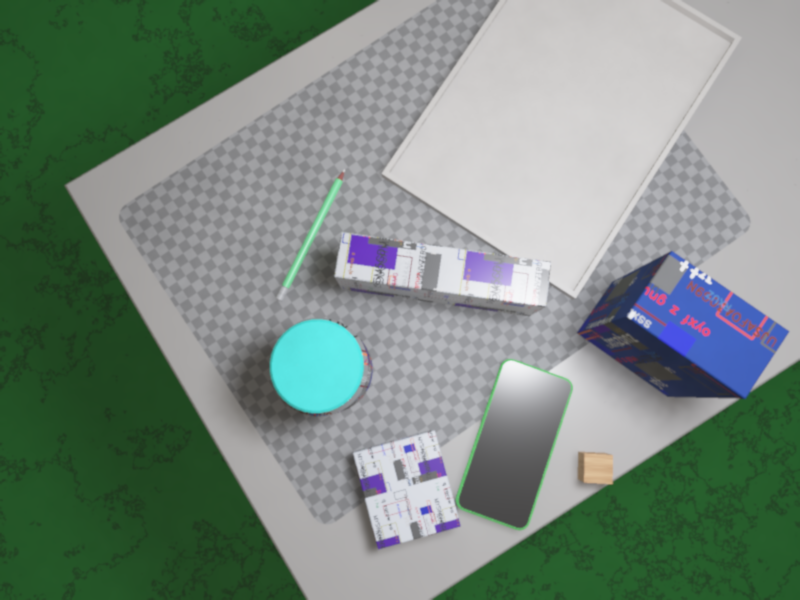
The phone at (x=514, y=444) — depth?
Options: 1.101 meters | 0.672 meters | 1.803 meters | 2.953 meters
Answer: 0.672 meters
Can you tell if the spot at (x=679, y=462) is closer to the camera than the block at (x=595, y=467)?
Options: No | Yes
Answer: No
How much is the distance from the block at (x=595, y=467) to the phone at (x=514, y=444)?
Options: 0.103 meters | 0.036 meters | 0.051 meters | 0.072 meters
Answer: 0.072 meters
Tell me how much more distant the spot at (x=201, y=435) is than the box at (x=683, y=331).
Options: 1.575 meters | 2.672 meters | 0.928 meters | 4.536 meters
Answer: 0.928 meters
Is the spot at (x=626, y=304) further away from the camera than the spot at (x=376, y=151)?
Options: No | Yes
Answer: No
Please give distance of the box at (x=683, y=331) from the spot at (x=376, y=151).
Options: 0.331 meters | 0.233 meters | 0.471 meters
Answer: 0.331 meters
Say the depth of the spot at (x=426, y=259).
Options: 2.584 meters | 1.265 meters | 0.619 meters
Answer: 0.619 meters
